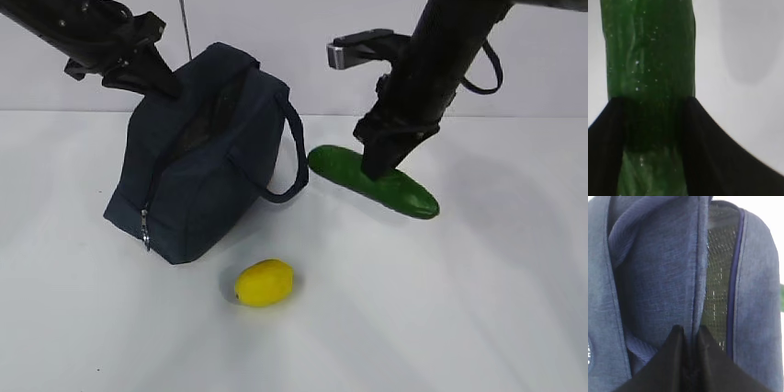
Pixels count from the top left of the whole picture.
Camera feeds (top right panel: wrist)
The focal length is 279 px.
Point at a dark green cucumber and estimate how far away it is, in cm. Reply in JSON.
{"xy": [645, 17], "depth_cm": 11.0}
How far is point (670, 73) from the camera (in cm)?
11.2
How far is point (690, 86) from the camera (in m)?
0.121
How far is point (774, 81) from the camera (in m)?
0.237
